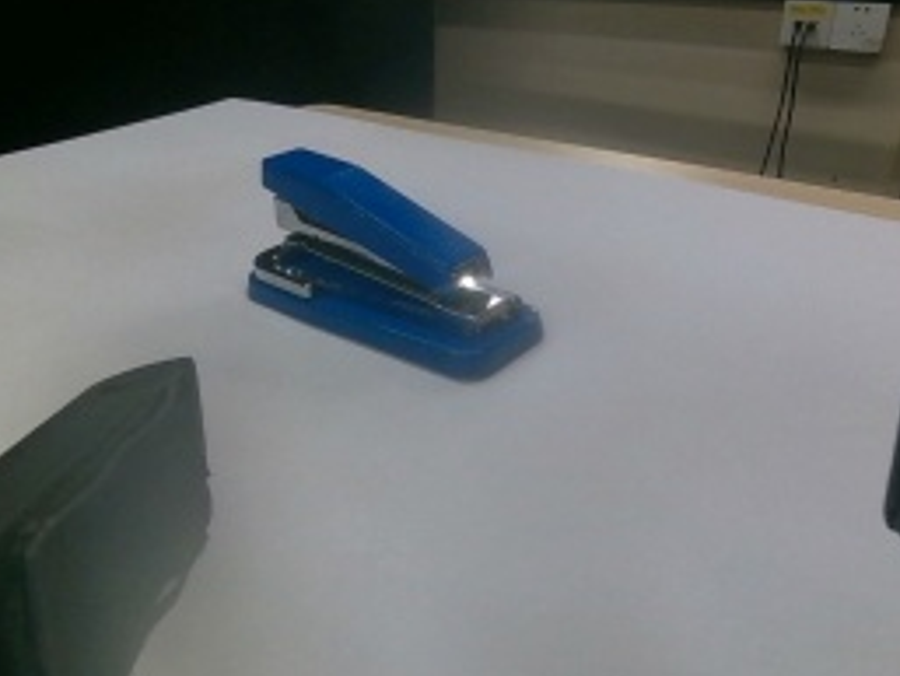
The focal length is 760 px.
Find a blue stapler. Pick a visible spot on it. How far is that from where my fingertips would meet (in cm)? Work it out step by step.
Where the fingertips would meet: at (535, 383), depth ≈ 11.2 cm
Blue stapler: at (376, 274), depth ≈ 30.5 cm
Forward = object depth − fingertip depth = 30.5 − 11.2 = 19.3 cm
Right of the fingertips ≈ -4.8 cm
Down from the fingertips ≈ -3.2 cm
Straight-line distance = √(forward² + right² + down²) = √(19.3² + (-4.8)² + (-3.2)²) = 20.1 cm
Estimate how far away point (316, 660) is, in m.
0.17
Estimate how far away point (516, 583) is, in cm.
19.3
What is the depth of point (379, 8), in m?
1.30
